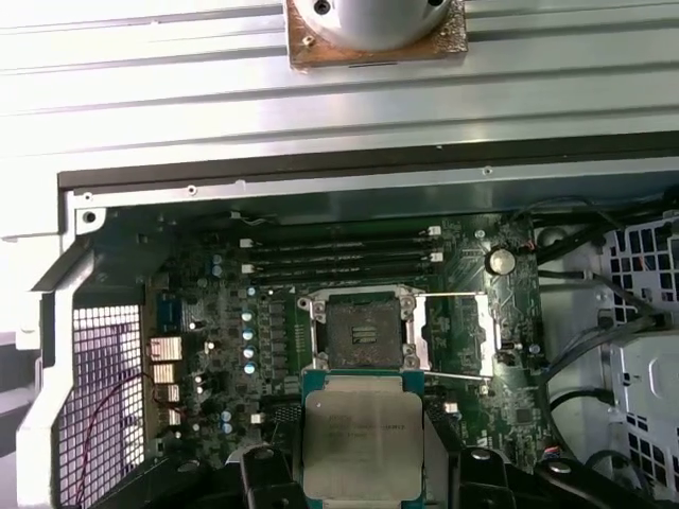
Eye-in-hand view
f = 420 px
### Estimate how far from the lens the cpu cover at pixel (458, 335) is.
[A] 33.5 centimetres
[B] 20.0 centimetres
A

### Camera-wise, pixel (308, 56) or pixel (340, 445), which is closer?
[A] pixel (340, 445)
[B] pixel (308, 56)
A

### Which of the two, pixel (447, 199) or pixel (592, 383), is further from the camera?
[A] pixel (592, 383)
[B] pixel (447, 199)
A

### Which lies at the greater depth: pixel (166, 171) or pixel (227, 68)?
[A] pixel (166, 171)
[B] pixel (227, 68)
B

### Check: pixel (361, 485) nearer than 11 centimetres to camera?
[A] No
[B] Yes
A

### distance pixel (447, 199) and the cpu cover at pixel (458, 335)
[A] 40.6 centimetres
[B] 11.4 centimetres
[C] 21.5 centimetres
B

